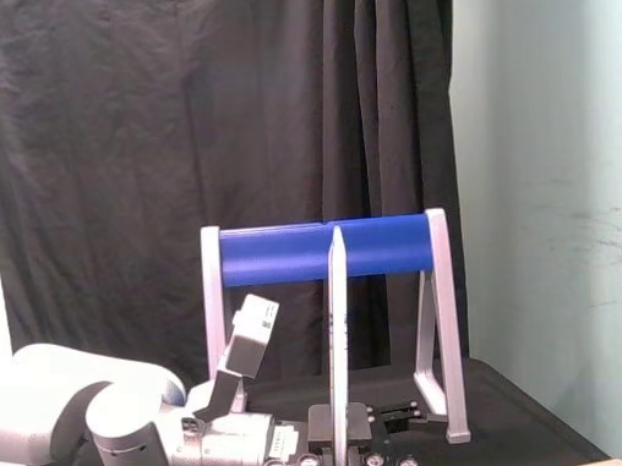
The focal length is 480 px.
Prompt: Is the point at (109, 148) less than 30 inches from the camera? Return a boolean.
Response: false

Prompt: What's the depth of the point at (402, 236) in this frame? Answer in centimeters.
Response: approximately 58.9 centimeters

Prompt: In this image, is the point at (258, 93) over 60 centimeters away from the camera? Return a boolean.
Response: true

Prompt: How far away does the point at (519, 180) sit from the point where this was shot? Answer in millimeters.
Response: approximately 1100 millimeters

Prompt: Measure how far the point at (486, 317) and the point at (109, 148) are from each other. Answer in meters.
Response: approximately 1.129 meters

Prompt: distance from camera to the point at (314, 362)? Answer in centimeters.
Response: approximately 120.6 centimeters

